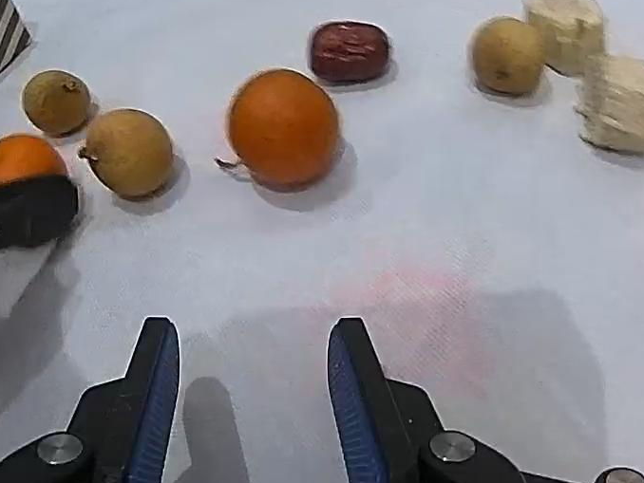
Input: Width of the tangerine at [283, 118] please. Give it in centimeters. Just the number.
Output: 3.0
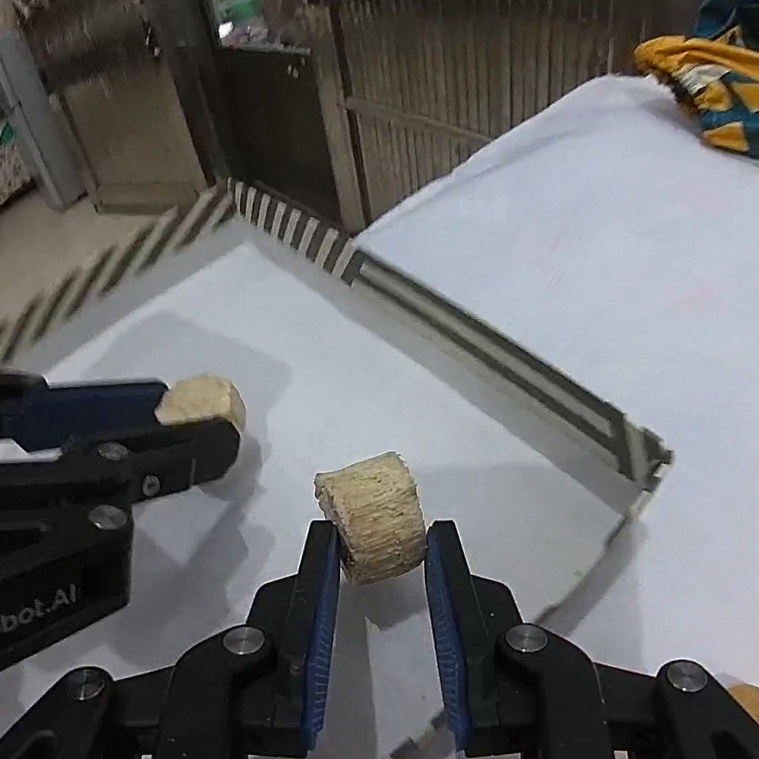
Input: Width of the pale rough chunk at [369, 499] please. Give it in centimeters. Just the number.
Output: 1.9
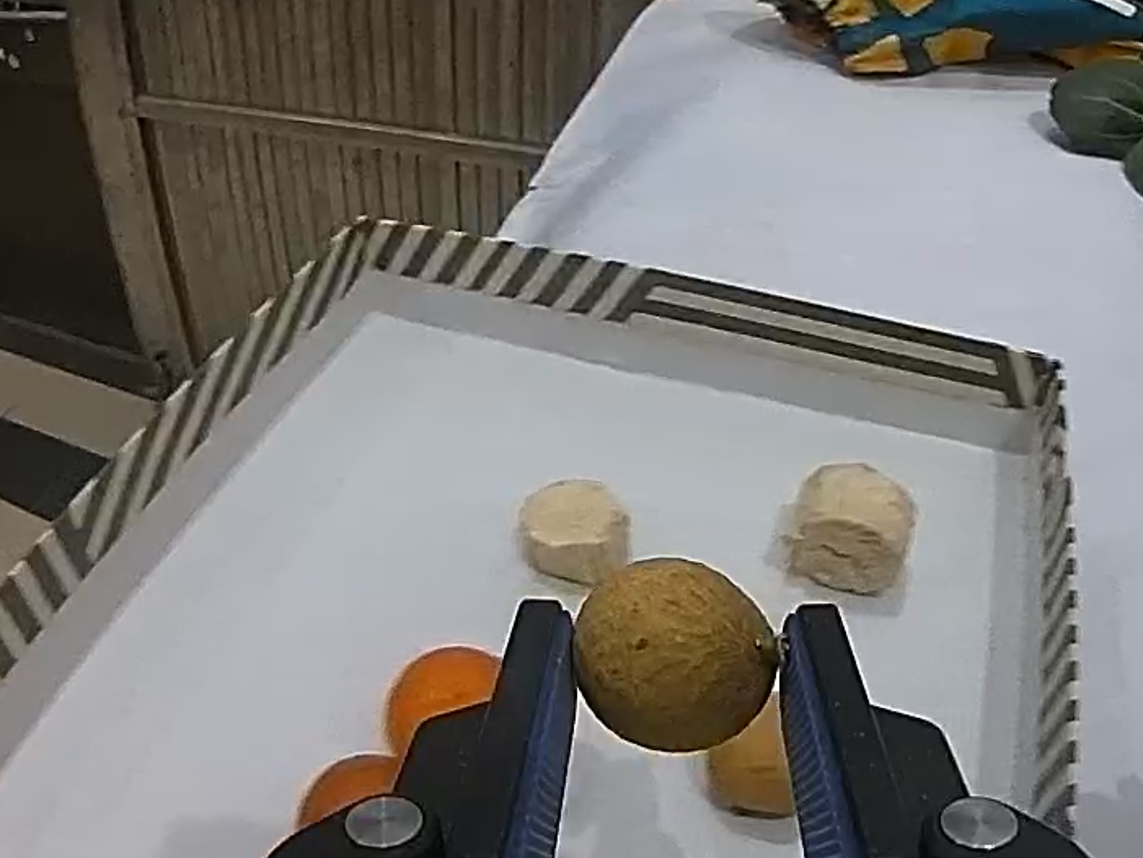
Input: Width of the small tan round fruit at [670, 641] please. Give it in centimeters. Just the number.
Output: 2.3
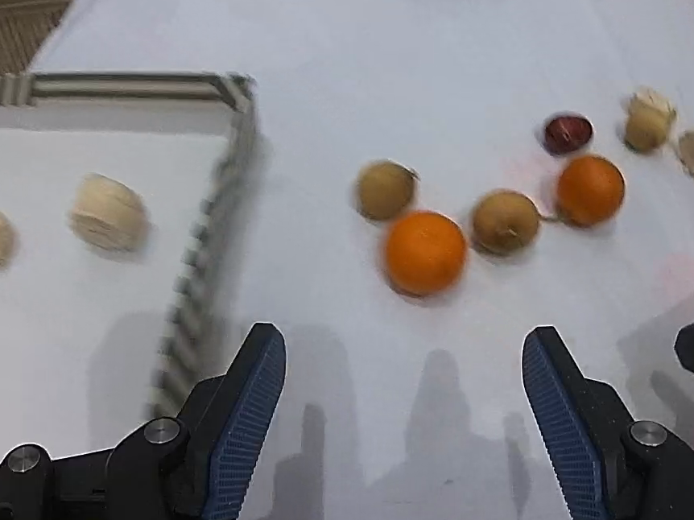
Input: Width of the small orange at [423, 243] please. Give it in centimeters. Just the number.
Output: 3.0
